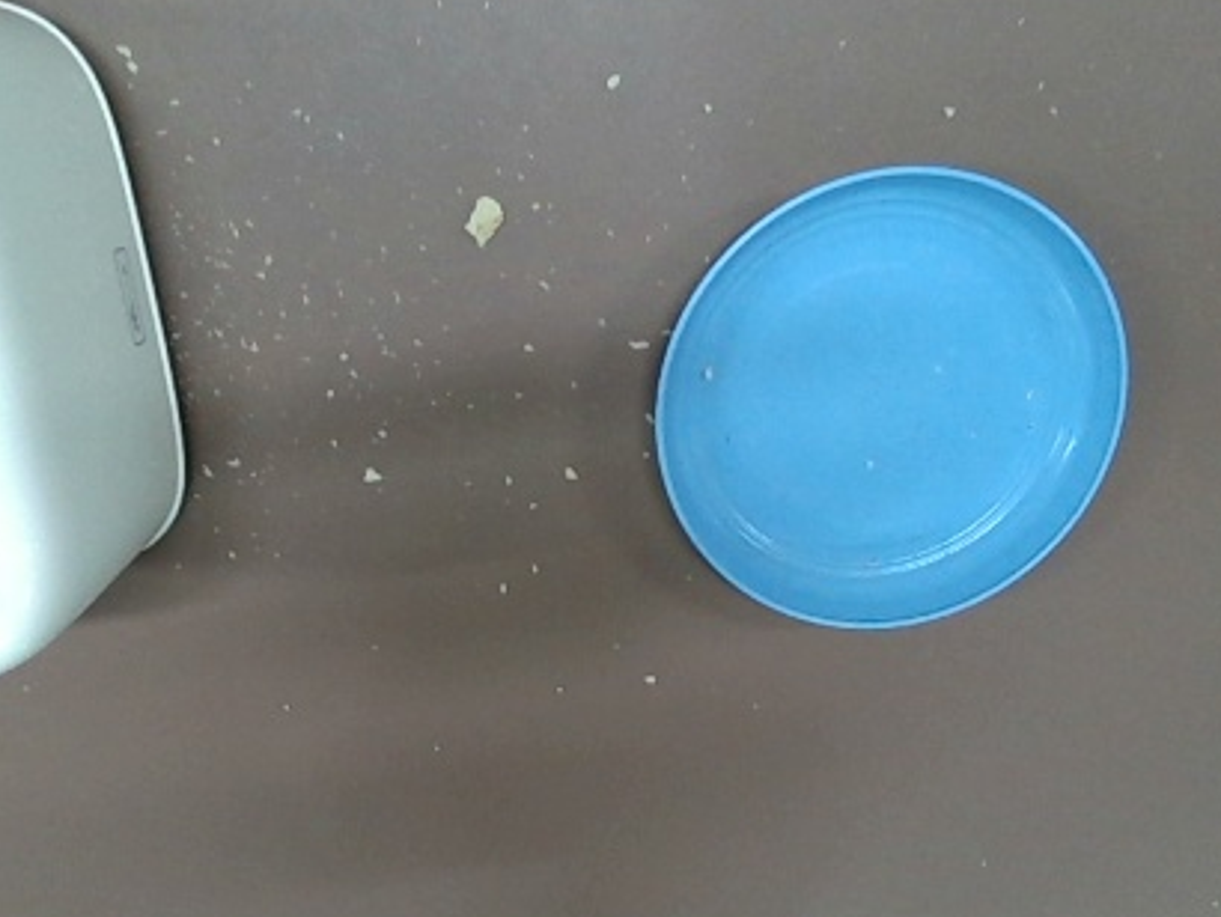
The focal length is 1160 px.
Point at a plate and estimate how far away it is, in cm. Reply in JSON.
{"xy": [894, 382], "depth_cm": 49.9}
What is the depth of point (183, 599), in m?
0.54
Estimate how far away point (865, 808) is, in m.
0.58
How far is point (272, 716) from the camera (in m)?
0.56
